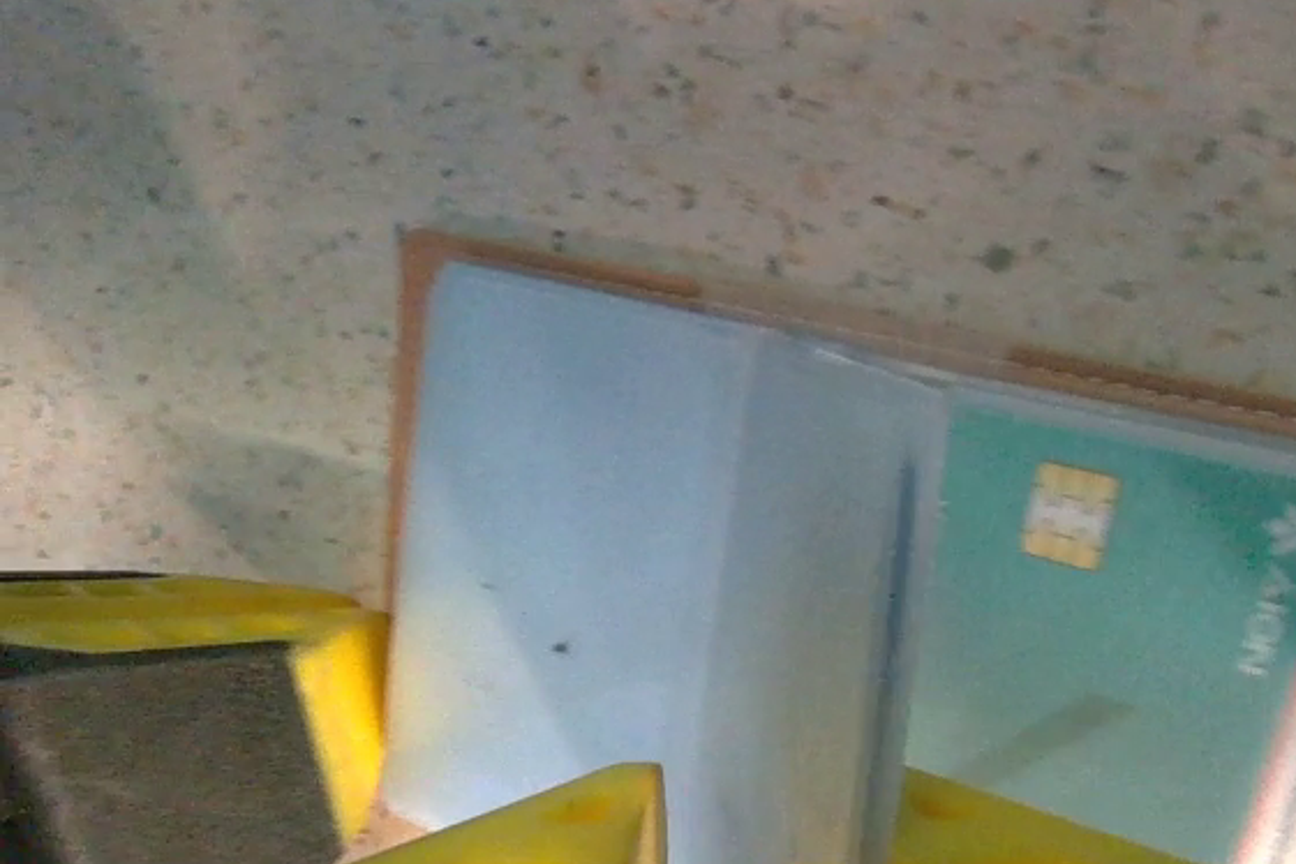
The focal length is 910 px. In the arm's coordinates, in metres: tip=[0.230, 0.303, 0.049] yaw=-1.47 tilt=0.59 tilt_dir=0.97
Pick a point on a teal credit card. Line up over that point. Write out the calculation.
Teal credit card: at (1158, 601)
Spot straight below the gripper: (882, 694)
Offset right in the image ≈ 0.035 m
Offset up in the image ≈ 0.019 m
Image right, in the arm's axes = (cos(yaw), sin(yaw)) = (cos(-1.47), sin(-1.47)) = (0.101, -0.995)
Image up, in the arm's axes = (-sin(yaw), cos(yaw)) = (0.995, 0.101)
Move = offset right · image right + offset up · image up = 0.035 · (0.101, -0.995) + 0.019 · (0.995, 0.101) = (0.022, -0.033) m
Goal = tip + move = (0.230, 0.303) + (0.022, -0.033) = (0.252, 0.270) m
Length of the move = √(0.022² + (-0.033)²) = 0.040 m
Lined up before the move (within 0.02 m)? 0.040 ≥ 0.02, so no
